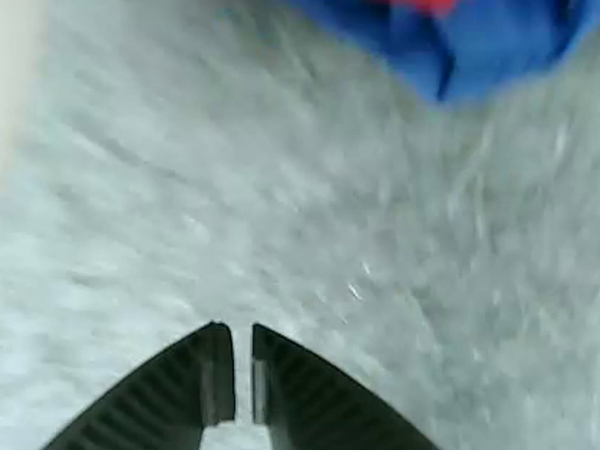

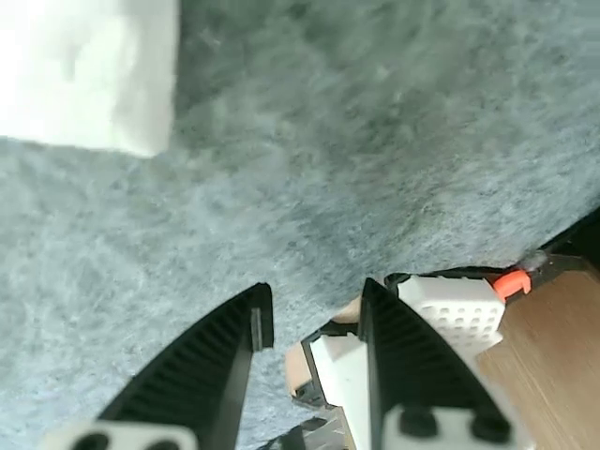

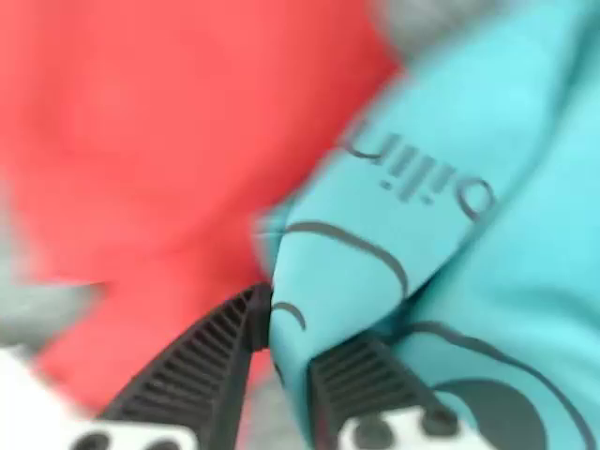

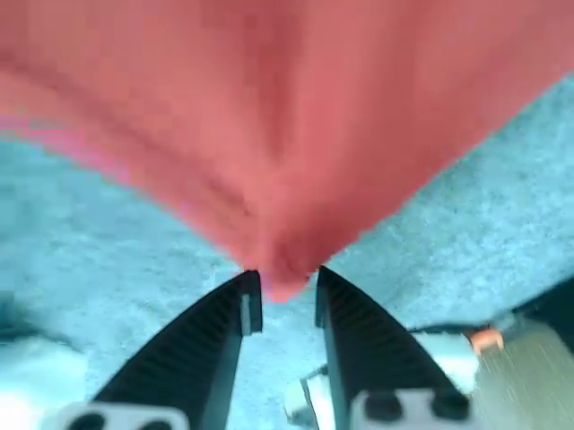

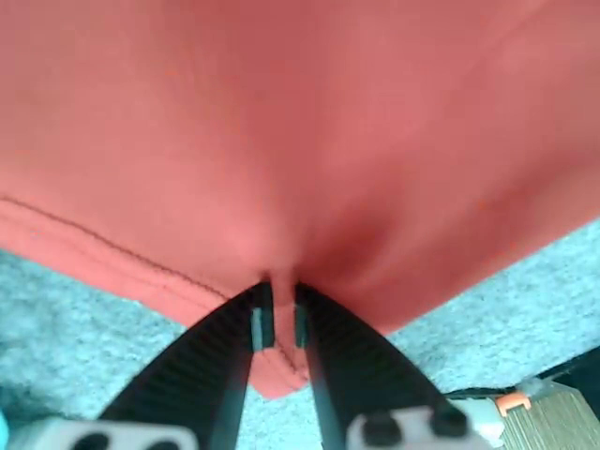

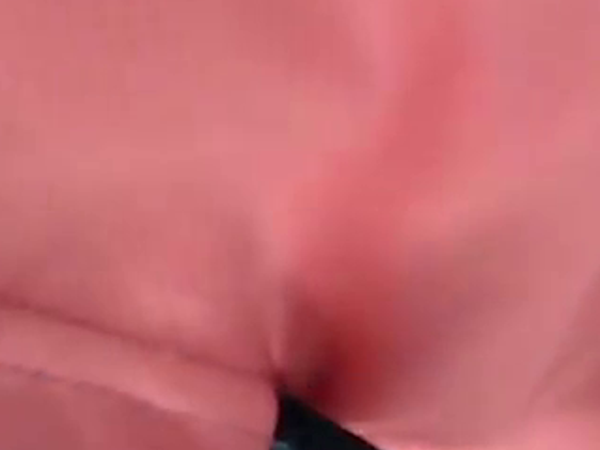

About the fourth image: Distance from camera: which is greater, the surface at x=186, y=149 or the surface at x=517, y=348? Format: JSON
{"value": "surface at x=517, y=348"}
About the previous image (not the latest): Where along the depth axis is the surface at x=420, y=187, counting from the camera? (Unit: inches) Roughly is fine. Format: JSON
{"value_in": 5}
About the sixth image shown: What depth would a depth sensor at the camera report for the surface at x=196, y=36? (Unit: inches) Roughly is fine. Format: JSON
{"value_in": 3}
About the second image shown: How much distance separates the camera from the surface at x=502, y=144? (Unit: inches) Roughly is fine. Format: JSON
{"value_in": 6}
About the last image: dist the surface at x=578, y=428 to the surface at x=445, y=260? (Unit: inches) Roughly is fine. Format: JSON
{"value_in": 2}
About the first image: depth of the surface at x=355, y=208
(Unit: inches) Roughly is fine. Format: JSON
{"value_in": 8}
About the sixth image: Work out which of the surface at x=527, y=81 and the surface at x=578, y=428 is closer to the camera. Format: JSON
{"value": "surface at x=527, y=81"}
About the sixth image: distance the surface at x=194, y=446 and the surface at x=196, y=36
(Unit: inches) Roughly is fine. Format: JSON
{"value_in": 2}
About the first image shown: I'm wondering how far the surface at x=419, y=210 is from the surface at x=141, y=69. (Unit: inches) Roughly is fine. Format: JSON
{"value_in": 4}
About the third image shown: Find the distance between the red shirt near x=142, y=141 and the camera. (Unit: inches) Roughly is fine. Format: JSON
{"value_in": 7}
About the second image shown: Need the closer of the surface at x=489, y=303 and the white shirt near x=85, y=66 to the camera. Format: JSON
{"value": "white shirt near x=85, y=66"}
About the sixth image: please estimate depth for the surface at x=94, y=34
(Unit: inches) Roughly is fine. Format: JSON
{"value_in": 3}
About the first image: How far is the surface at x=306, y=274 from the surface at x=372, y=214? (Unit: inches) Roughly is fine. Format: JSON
{"value_in": 1}
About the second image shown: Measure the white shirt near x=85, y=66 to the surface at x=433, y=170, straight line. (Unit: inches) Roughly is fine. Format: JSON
{"value_in": 5}
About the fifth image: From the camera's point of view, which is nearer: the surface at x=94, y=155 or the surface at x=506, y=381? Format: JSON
{"value": "surface at x=94, y=155"}
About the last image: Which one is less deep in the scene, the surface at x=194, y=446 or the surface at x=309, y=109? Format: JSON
{"value": "surface at x=309, y=109"}
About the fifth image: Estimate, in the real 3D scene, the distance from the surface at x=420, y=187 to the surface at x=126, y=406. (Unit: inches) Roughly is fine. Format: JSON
{"value_in": 3}
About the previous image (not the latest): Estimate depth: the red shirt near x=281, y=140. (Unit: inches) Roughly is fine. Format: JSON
{"value_in": 4}
